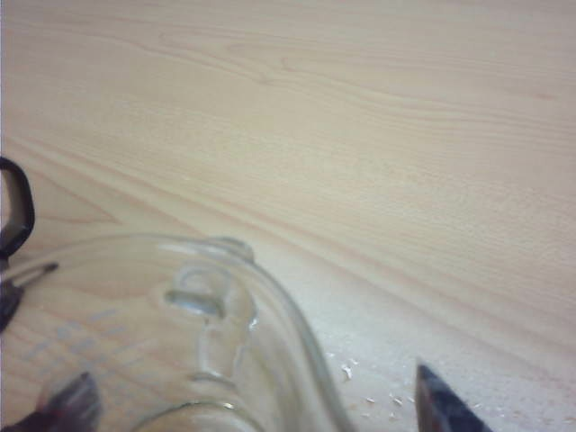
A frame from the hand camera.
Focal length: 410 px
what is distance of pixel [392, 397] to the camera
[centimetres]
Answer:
12.5 centimetres
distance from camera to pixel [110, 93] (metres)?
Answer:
0.275 metres
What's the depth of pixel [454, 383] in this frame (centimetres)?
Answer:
12.7 centimetres
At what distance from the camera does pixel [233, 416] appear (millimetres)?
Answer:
121 millimetres
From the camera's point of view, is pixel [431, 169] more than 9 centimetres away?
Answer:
yes
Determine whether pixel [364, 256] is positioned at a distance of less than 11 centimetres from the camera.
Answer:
no
